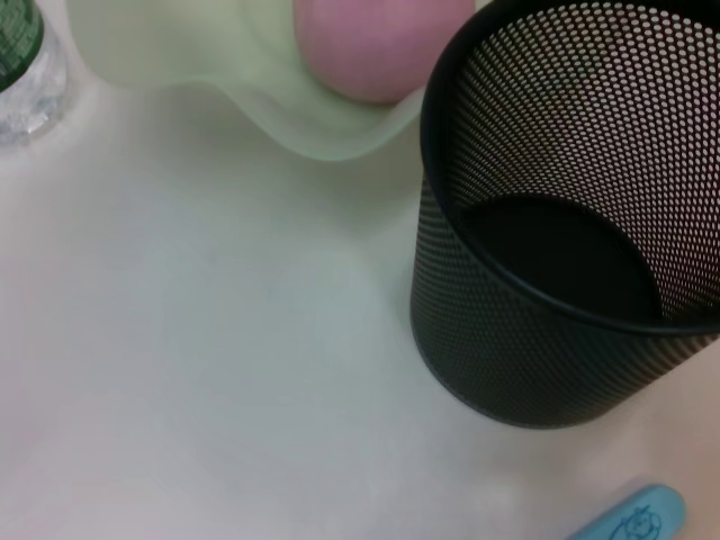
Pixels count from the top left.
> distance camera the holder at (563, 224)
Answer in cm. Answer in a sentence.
Along the camera's viewing axis, the holder at (563, 224) is 23.3 centimeters out.
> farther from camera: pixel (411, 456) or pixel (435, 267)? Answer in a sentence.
Comparing how far pixel (411, 456) and pixel (435, 267) are from the camera, the farther is pixel (411, 456).
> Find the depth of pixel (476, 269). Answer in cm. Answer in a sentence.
From where the picture was taken, pixel (476, 269) is about 13.1 centimeters away.
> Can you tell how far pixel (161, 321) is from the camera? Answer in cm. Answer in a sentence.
Pixel (161, 321) has a depth from the camera of 23.2 centimeters.
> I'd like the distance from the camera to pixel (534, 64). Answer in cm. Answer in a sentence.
The distance between the lens and pixel (534, 64) is 17.1 centimeters.
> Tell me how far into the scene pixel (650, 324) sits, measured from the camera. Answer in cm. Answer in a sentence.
The distance between the camera and pixel (650, 324) comes out to 12.1 centimeters.
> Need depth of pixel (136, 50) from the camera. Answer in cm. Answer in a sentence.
Pixel (136, 50) sits 22.2 centimeters from the camera.
